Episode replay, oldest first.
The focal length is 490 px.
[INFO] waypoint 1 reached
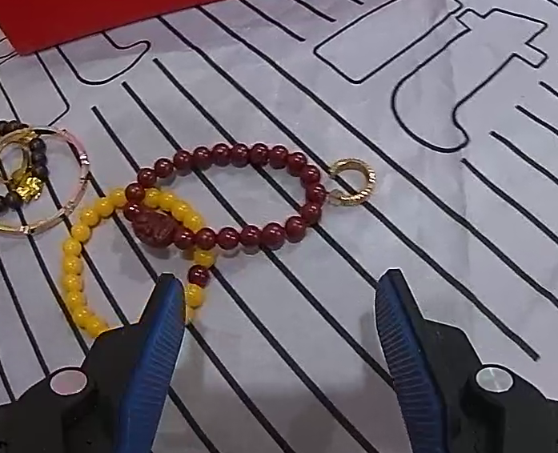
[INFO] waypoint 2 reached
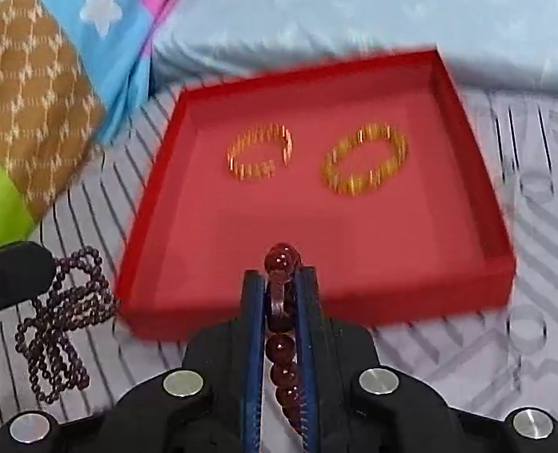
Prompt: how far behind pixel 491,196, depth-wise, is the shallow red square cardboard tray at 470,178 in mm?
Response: My estimate is 52 mm.

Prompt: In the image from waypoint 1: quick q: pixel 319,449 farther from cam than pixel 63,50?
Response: no

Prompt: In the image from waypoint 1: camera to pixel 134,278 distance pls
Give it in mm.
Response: The depth is 175 mm.

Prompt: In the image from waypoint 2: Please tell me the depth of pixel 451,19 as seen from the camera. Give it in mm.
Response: It's roughly 446 mm from the lens.

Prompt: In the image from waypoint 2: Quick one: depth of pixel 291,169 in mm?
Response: About 406 mm from the camera.

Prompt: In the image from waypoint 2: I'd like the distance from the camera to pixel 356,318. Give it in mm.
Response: The depth is 283 mm.

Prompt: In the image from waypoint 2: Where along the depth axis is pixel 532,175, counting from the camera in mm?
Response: About 337 mm from the camera.

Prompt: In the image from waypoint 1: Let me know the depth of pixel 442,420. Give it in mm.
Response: Maybe 76 mm.

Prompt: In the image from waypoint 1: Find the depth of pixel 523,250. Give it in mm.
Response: Maybe 153 mm.

